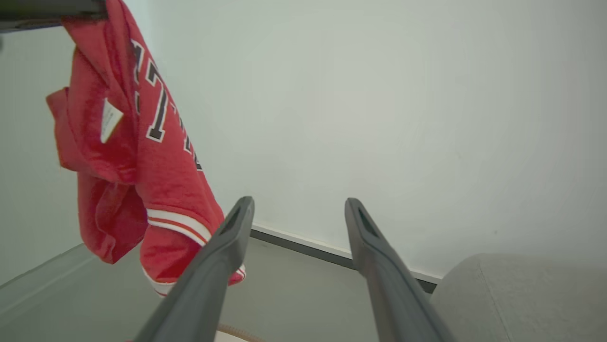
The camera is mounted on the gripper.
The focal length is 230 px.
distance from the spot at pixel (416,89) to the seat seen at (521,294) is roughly 46.5 cm
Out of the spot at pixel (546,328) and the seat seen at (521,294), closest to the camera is the spot at pixel (546,328).
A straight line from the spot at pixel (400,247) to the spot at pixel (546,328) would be 46.6 cm long.
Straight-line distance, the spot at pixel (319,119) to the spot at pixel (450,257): 55.9 cm.
